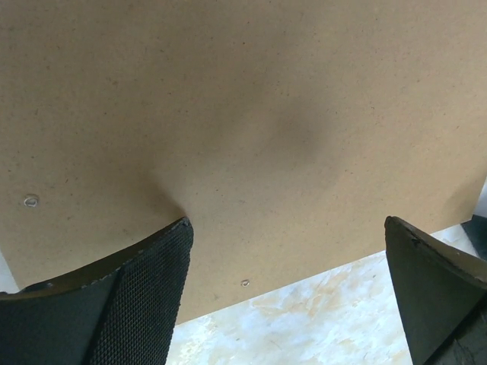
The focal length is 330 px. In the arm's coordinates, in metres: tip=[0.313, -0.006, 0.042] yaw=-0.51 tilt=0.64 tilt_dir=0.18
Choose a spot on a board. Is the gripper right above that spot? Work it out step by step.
Board: pixel (284, 119)
Where the gripper would land: (263, 200)
Offset right in the image ≈ 0.011 m
Offset up in the image ≈ 0.040 m
Image right, in the arm's axes = (cos(yaw), sin(yaw)) = (cos(-0.51), sin(-0.51)) = (0.873, -0.488)
Image up, in the arm's axes = (-sin(yaw), cos(yaw)) = (0.488, 0.873)
Move = offset right * image right + offset up * image up = 0.011 * (0.873, -0.488) + 0.040 * (0.488, 0.873) = (0.029, 0.030) m
Target = tip + move = (0.313, -0.006) + (0.029, 0.030) = (0.342, 0.024) m
Distance to move = sqrt(0.029^2 + 0.030^2) = 0.042 m
Lined up (within 0.02 m)? 0.042 >= 0.02, so no
